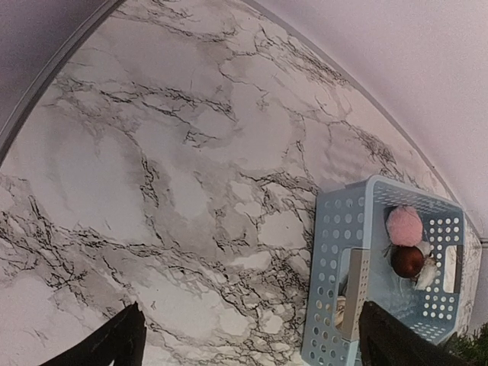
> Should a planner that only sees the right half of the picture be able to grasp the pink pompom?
yes
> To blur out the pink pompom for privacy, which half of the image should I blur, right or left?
right
